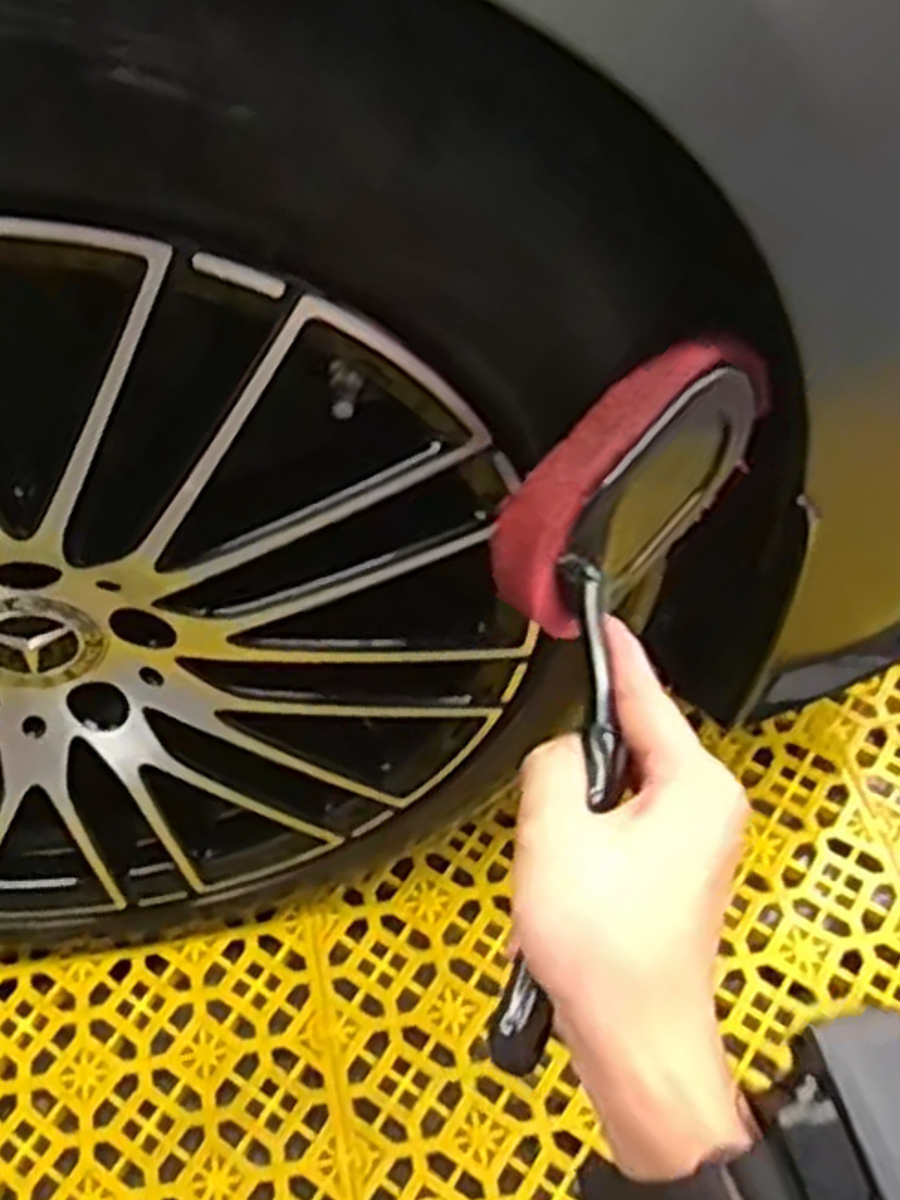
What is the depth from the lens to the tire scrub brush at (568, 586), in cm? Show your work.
Edges: (734, 340), (489, 1053)
True size parallel to the image plane ≈ 27.8 cm
Size in the image = sqrt((734 - 489)^2 + (1053 - 340)^2) = 754 px
Focal length ≈ 1150 px
Depth = focal length * true size / size in the image = 1150 * 27.8 / 754 = 42.4 cm
